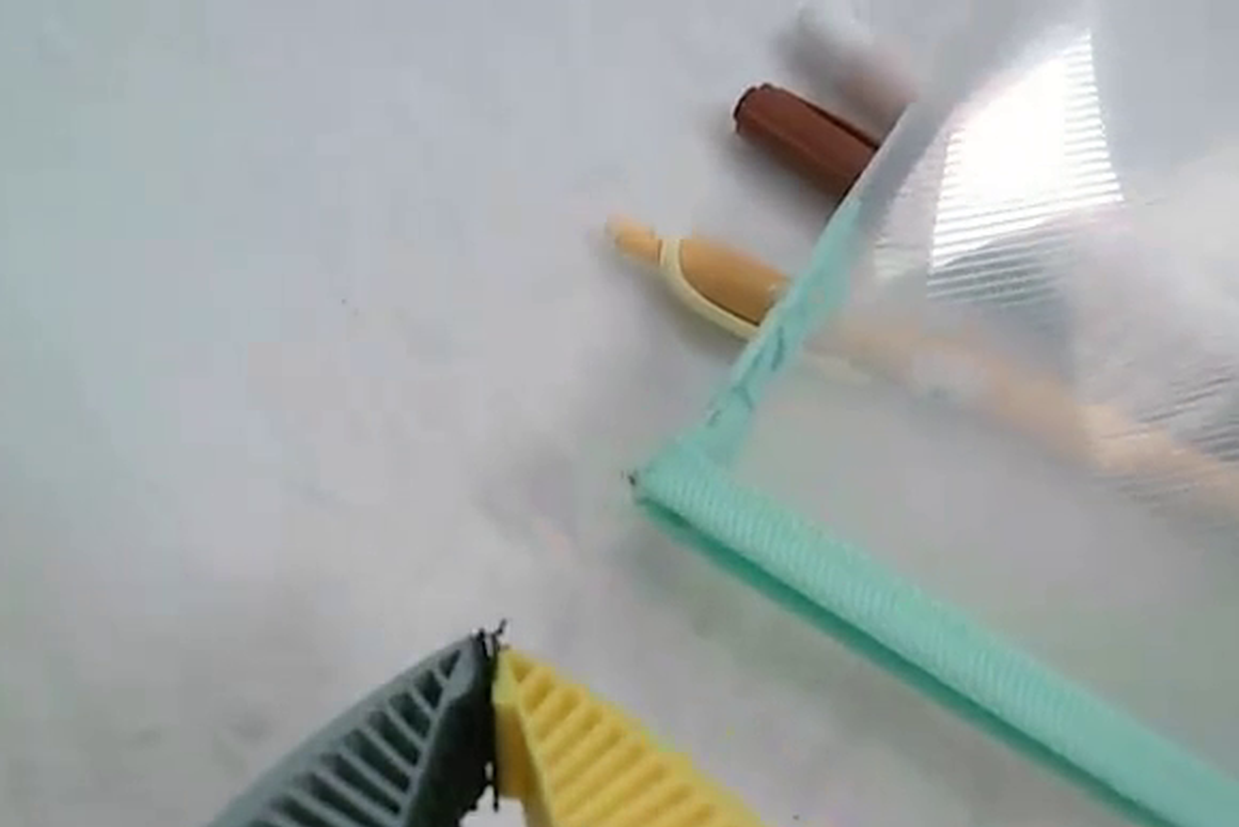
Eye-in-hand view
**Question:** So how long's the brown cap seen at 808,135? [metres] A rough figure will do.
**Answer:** Approx. 0.03 meters

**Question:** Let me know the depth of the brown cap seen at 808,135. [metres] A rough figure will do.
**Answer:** Approx. 0.19 meters

